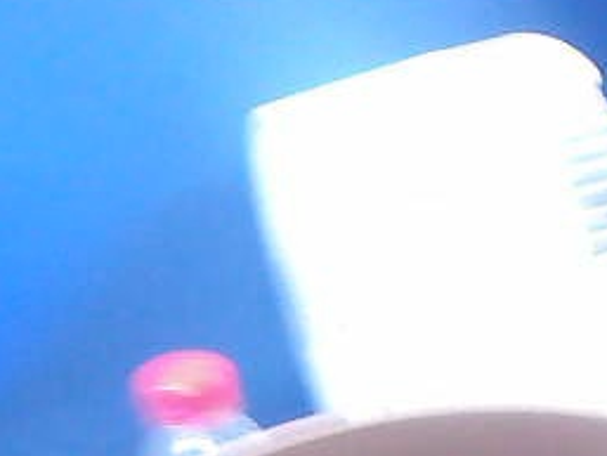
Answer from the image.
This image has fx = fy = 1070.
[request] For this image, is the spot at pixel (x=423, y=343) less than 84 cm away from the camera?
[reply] Yes
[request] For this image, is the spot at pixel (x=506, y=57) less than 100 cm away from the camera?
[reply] Yes
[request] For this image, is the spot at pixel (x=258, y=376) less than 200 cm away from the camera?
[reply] Yes
